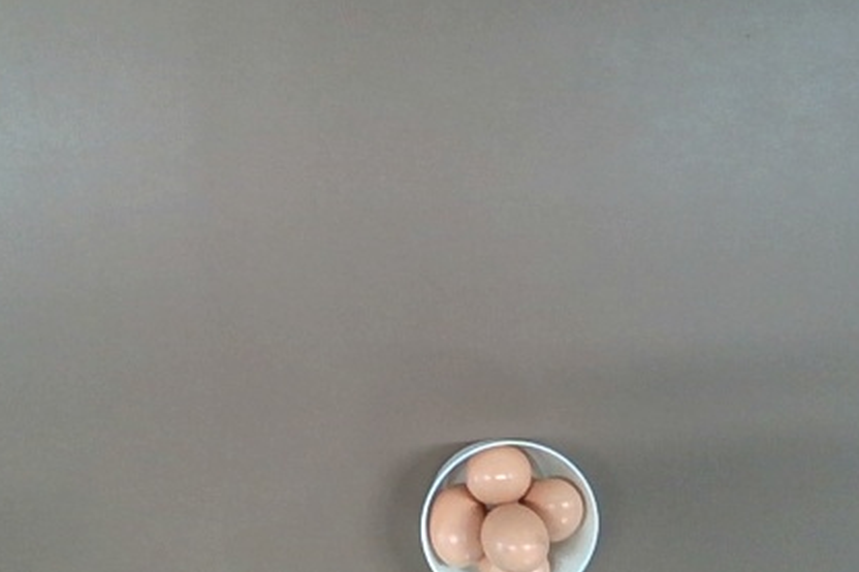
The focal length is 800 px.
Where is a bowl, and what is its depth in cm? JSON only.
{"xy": [570, 554], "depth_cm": 53.8}
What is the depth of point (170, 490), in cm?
57.3
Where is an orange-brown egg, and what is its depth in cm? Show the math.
Location: (455, 513)
Edge pixels: (453, 564), (458, 486)
Apparent span = sqrt((458 - 453)**2 + (564 - 486)**2) = 78 px
Actual span ~ 5.1 cm
Distance from the camera = focal length * actual span / apparent span = 800 * 5.1 / 78 = 52.3 cm
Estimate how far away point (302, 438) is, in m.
0.568
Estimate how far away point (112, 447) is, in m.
0.569
